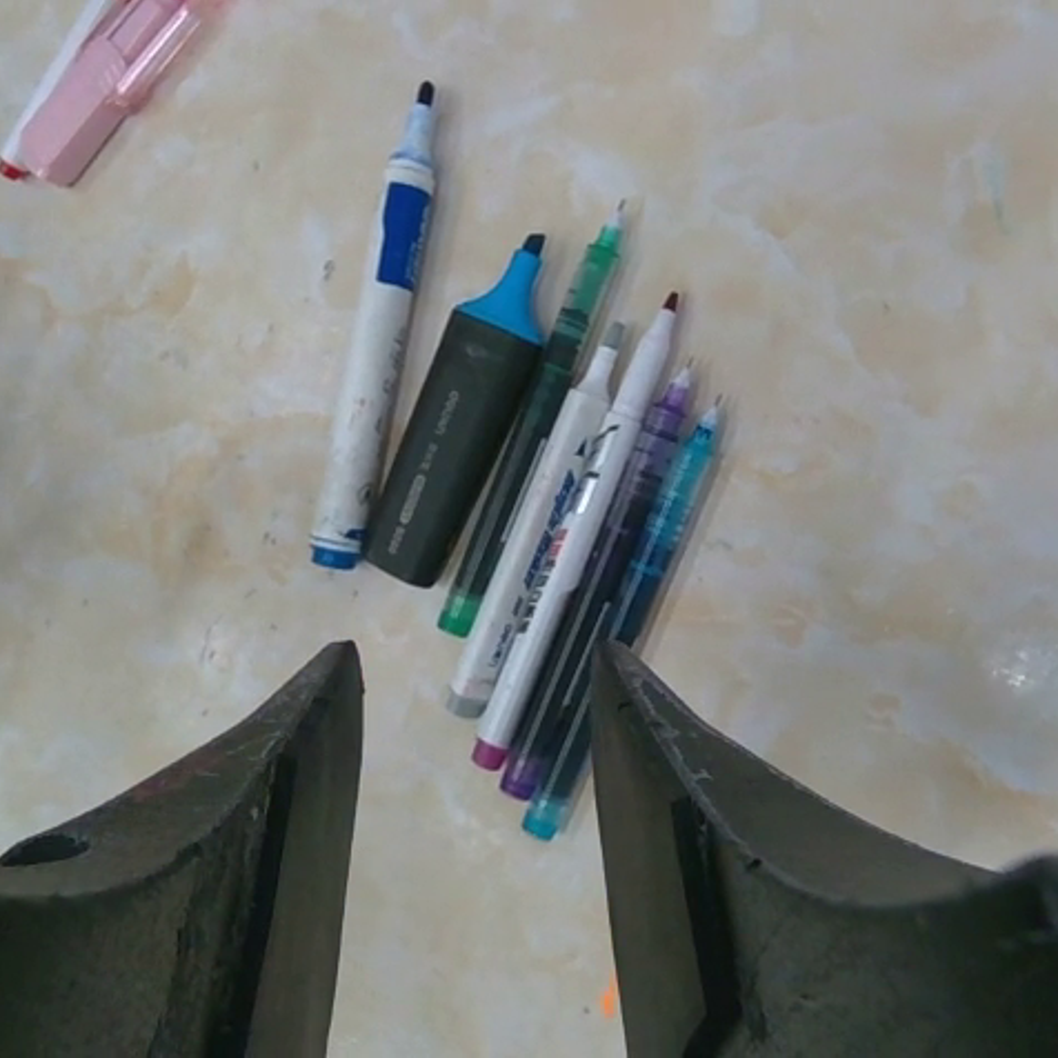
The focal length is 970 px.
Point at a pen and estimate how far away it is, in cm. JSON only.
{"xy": [381, 334], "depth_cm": 26.8}
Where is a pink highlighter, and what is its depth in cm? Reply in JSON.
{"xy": [132, 47], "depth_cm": 30.5}
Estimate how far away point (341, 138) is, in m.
0.29
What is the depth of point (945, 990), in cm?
4.1
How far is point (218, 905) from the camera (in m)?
0.07
